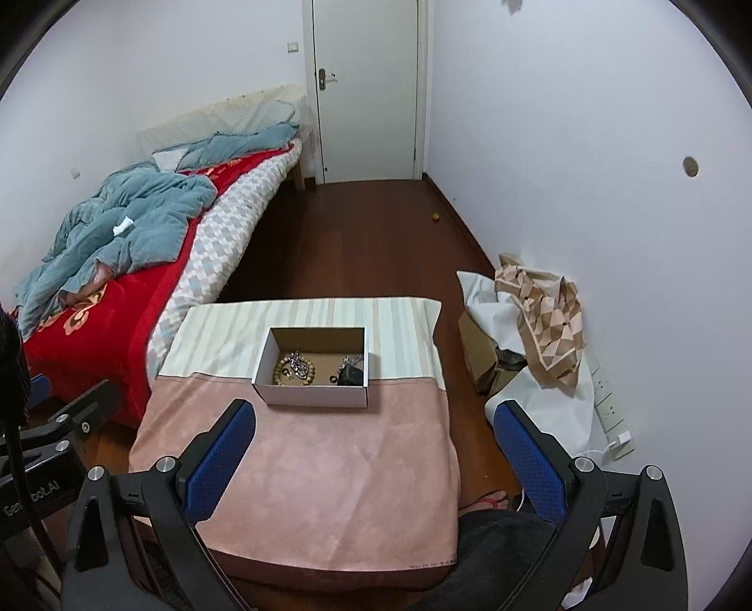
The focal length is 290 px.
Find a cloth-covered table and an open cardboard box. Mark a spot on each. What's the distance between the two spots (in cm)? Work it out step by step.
Cloth-covered table: at (301, 460), depth ≈ 40.2 cm
Open cardboard box: at (309, 394), depth ≈ 43.5 cm
Offset across the image ≈ 10.2 cm
Depth offset = 43.5 − 40.2 = 3.3 cm
Straight-line distance = √(offset across the image² + depth offset²) = √(10.2² + 3.3²) = 10.7 cm
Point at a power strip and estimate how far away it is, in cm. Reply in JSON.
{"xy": [608, 404], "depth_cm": 59.2}
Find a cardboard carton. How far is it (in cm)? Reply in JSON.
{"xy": [475, 350], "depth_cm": 92.3}
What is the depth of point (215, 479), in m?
0.072
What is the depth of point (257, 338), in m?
0.567
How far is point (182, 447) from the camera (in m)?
0.395
